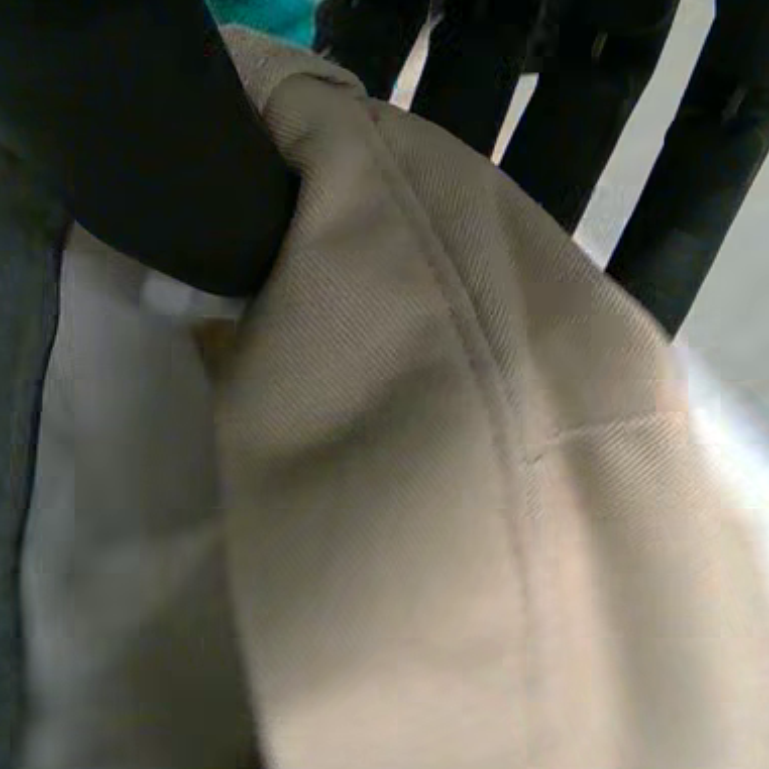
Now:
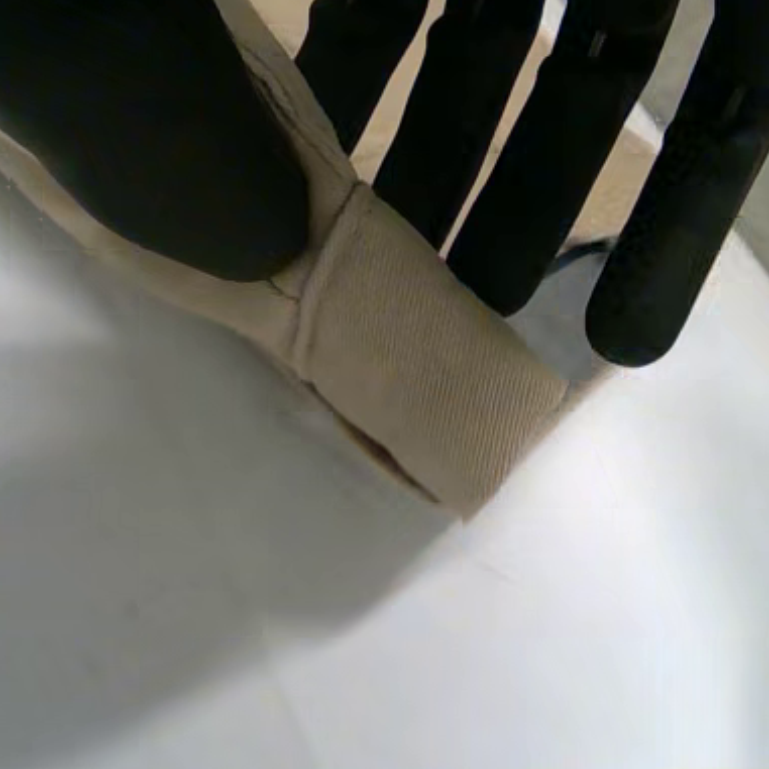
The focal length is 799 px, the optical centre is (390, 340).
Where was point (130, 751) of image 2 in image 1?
out of view
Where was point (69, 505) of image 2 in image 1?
out of view
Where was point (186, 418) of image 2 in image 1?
out of view
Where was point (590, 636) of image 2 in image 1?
out of view
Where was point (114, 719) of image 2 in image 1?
out of view
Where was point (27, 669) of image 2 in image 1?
out of view
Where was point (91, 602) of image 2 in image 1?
out of view
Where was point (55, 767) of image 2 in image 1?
out of view
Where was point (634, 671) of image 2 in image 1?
out of view
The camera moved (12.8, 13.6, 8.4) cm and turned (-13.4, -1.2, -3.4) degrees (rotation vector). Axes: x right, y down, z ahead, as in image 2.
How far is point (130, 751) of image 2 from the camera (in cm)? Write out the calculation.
In image 1: out of view, so can't triangulate
Depth by eye: about 12.6 cm
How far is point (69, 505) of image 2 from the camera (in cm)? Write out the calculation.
In image 1: out of view, so can't triangulate
Depth by eye: about 14.3 cm
